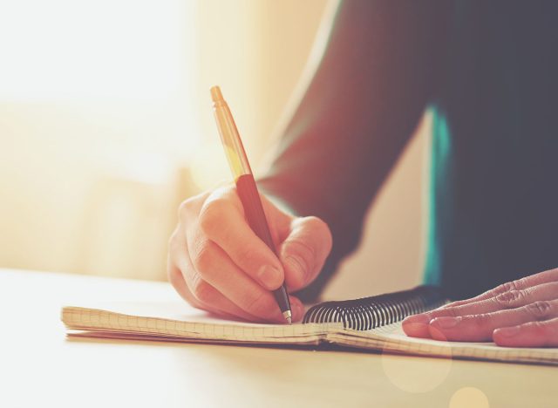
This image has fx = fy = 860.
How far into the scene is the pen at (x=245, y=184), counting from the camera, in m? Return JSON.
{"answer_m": 0.492}
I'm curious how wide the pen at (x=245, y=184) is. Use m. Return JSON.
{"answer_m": 0.010}
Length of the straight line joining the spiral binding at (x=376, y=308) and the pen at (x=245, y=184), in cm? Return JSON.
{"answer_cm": 10.8}
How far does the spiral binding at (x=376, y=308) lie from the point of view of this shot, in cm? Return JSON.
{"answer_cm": 43.9}
